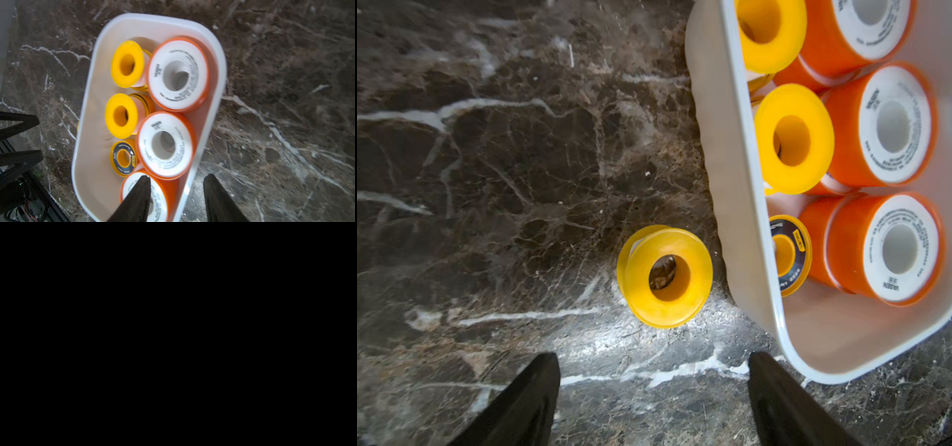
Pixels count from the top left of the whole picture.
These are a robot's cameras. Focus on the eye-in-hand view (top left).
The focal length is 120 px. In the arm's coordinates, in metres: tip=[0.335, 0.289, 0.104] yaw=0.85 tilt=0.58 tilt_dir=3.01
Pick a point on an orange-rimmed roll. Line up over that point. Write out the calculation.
Orange-rimmed roll: at (159, 196)
Where the gripper would land: (190, 162)
Offset right in the picture: about -0.036 m
Offset up in the picture: about -0.044 m
Picture right, in the arm's axes = (cos(yaw), sin(yaw)) = (cos(0.85), sin(0.85)) = (0.660, 0.751)
Picture up, in the arm's axes = (-sin(yaw), cos(yaw)) = (-0.751, 0.660)
Move = offset right * picture right + offset up * picture up = -0.036 * (0.660, 0.751) + (-0.044) * (-0.751, 0.660) = (0.009, -0.056) m
Goal = tip + move = (0.335, 0.289) + (0.009, -0.056) = (0.344, 0.233) m
Distance to move = sqrt(0.009^2 + (-0.056)^2) = 0.057 m
Already lined up (within 0.02 m)? 0.057 >= 0.02, so no
